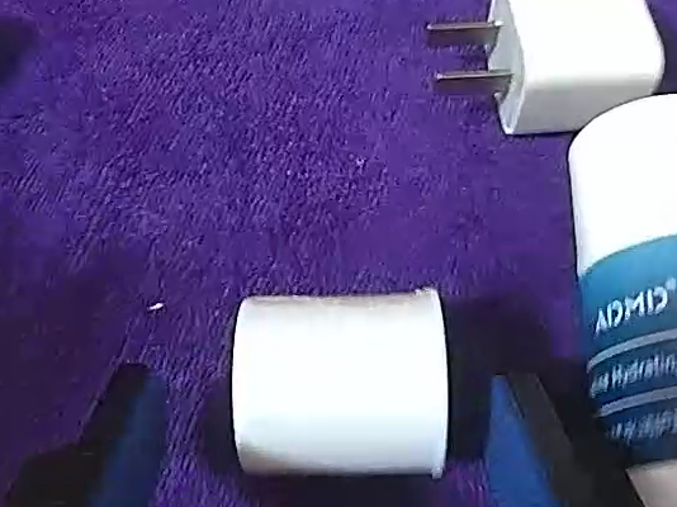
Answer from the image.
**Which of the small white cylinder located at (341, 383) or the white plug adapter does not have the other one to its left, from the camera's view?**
the small white cylinder

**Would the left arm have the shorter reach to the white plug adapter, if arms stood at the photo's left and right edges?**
no

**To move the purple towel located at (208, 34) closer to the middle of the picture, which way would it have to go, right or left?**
right

